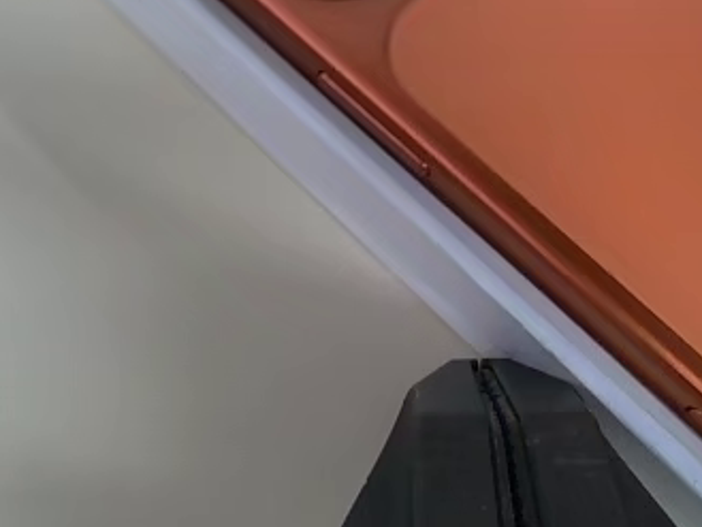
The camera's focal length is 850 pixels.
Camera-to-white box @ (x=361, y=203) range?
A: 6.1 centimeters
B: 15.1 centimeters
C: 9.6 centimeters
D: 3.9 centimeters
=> C
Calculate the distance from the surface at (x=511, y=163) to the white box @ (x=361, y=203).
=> 1.8 centimeters.
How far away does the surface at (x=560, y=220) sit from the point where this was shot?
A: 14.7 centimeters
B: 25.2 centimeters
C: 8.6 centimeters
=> C
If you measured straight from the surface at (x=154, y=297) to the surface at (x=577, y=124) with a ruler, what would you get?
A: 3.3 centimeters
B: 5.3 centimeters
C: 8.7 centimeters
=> B
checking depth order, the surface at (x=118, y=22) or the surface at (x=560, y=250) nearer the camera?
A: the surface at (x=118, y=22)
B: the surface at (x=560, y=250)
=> B
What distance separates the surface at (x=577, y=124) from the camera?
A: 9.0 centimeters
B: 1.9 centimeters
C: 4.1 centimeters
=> A
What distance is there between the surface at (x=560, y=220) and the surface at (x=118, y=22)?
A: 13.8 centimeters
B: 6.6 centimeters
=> B
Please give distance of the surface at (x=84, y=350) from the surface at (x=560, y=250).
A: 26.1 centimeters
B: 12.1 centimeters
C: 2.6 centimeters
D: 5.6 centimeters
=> D
